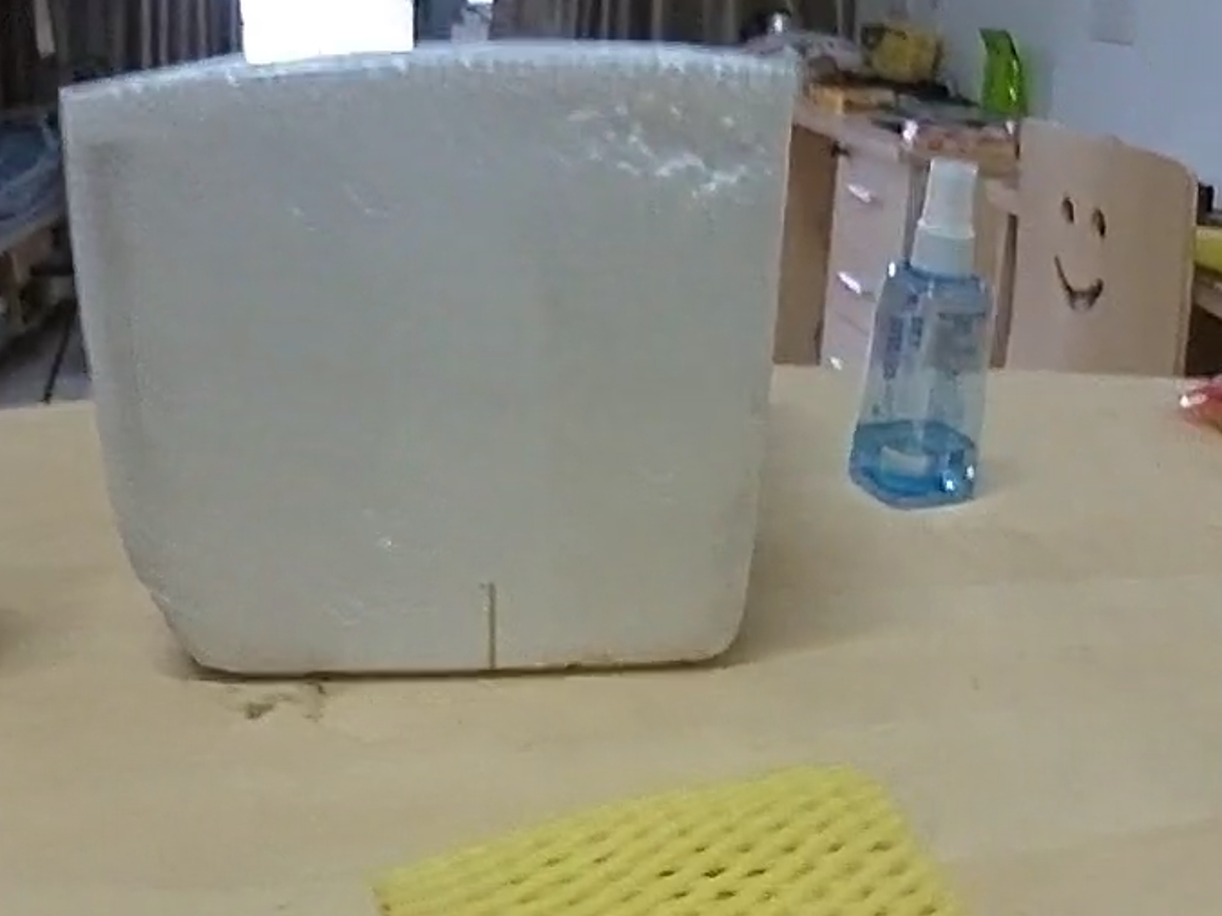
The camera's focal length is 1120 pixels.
- For the white foam box at (424,326) to come early in a sideways sweep across the picture, which side should the sweep start on, right or left?
- Left
- Scanning the photo from its left edge to its right, does the centre come before or after the white foam box at (424,326)?
- After
